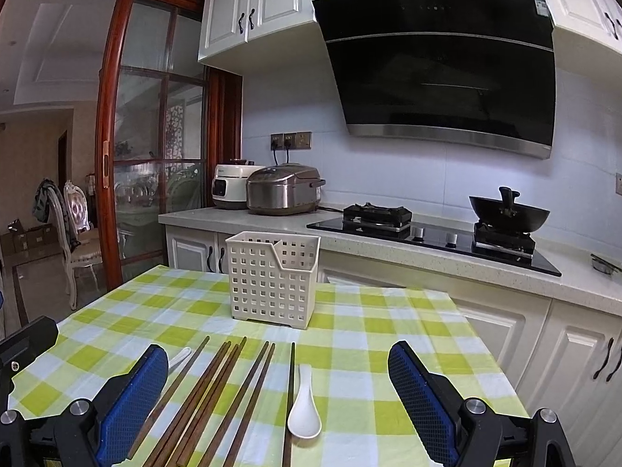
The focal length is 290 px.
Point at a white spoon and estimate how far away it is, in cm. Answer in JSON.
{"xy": [304, 423], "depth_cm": 27.5}
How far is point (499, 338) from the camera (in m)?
0.566
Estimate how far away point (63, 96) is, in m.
2.996
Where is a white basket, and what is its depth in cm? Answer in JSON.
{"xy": [271, 267], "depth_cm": 46.6}
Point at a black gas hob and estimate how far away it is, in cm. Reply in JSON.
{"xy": [516, 250], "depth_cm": 64.9}
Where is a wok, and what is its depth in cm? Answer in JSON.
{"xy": [506, 217], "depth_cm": 63.0}
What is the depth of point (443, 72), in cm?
72.4
